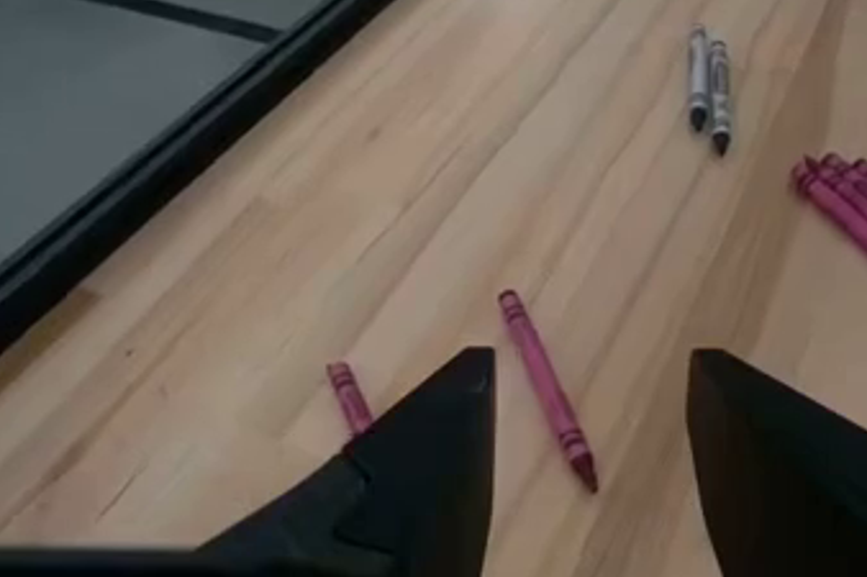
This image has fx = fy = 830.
How far are you from the lone magenta crayon at x=545, y=385? Measure from the fingertips. No need to be exact. -> around 8 in
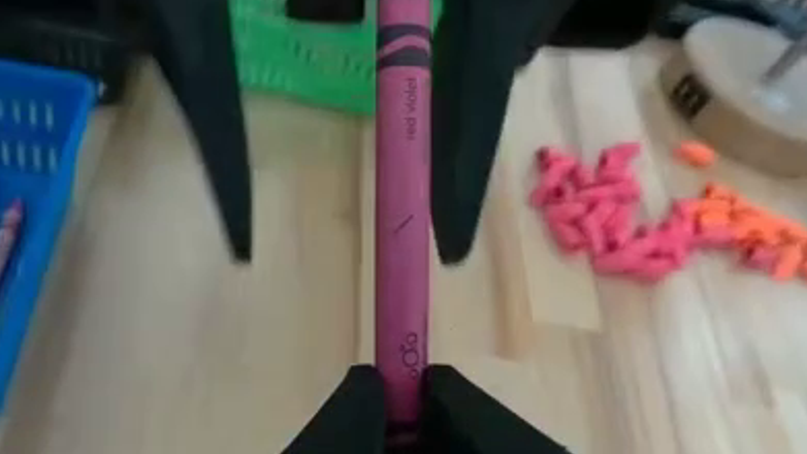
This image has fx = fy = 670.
How far are you from the magenta crayon at x=403, y=234? Measure from the fingertips. No need to be exact. -> around 1 in
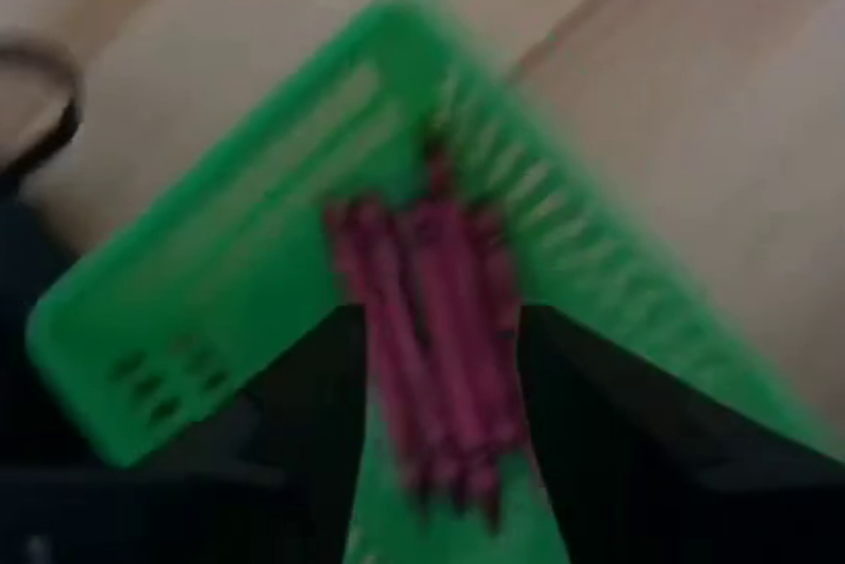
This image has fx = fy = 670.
How far are you from the green tray at x=259, y=236? Measure from the fingertips. No need to be exact. -> around 3 in
